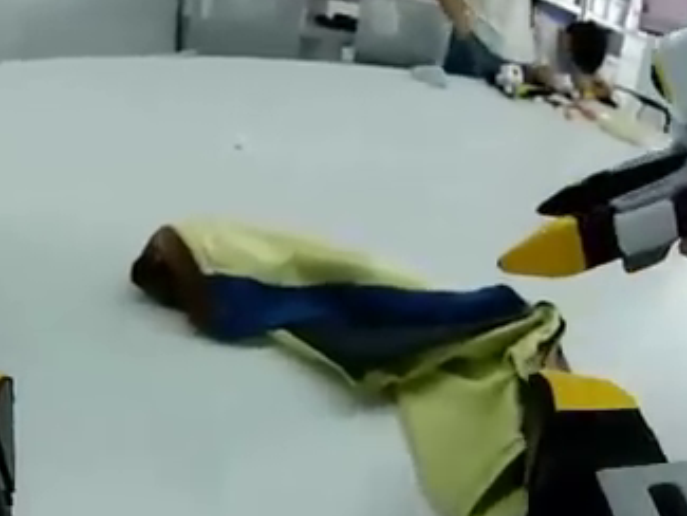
Question: If you measured straight from the white table at pixel (x=113, y=163) to the surface at (x=531, y=60) with a ruler, what would you get in centimetres? No need to be exact. Say it as you would aloud.
Answer: One hundred fifty-one centimetres

Question: Is the white table at pixel (x=113, y=163) out past 20 centimetres from the camera? True or false?
Answer: True

Question: How far does the surface at (x=153, y=269) lie from the point of view of this shot in centimetres? No need to be exact. Say it as you would aloud.
Answer: Thirty centimetres

Question: Verify: the surface at (x=360, y=96) has smaller depth from the camera than the surface at (x=151, y=113). True or false?
Answer: False

Question: How much extra depth does the surface at (x=531, y=60) have over the surface at (x=326, y=303) in centimetres? No need to be exact. Say it as you would aloud.
Answer: One hundred thirteen centimetres

Question: Depth reading at the surface at (x=506, y=493) in centimetres? No need to be exact. Say it as you would aloud.
Answer: Twenty-three centimetres

